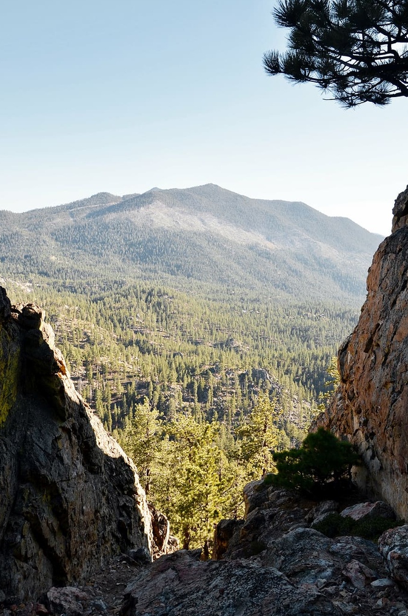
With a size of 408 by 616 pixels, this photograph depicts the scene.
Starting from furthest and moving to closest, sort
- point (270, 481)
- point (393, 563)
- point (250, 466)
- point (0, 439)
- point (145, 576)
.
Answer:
point (250, 466)
point (270, 481)
point (0, 439)
point (145, 576)
point (393, 563)

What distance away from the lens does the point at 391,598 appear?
757 cm

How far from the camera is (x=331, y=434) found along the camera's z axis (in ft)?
52.0

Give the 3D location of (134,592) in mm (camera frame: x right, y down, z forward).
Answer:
(-1675, 6893, 9343)

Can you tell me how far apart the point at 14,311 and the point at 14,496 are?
7773mm

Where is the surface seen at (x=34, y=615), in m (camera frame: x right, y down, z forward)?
(-3.76, 6.81, 8.52)

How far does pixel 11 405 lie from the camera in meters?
15.2

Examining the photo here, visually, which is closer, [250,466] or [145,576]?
[145,576]

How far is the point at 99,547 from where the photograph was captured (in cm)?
1821

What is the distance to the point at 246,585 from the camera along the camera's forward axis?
7.31 meters

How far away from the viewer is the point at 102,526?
62.4 ft

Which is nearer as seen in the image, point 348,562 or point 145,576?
point 348,562

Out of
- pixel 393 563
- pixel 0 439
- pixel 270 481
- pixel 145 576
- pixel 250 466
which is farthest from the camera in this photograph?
pixel 250 466

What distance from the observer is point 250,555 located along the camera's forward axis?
1325 centimetres

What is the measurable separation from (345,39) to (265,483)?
1771 cm

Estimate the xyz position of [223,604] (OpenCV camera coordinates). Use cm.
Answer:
(35, 536, 699)

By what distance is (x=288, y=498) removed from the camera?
700 inches

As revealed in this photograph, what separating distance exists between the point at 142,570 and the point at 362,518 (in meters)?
9.74

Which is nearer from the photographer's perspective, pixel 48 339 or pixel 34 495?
pixel 34 495

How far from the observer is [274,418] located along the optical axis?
35910 millimetres

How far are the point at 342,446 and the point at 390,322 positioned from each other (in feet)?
17.5

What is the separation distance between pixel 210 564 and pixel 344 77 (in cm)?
1620

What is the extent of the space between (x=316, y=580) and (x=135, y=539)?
1577cm
